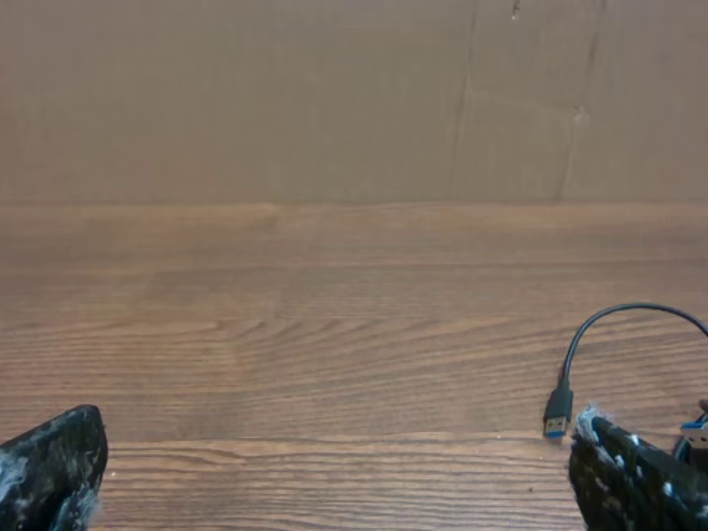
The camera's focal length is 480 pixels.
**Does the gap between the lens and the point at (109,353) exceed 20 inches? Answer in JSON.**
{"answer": false}

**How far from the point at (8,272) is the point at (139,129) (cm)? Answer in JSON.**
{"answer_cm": 22}

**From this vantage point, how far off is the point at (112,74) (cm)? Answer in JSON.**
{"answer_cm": 54}

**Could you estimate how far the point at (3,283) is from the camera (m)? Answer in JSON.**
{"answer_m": 0.44}

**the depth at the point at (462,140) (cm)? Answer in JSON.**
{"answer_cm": 59}

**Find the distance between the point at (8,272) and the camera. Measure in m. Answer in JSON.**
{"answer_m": 0.46}

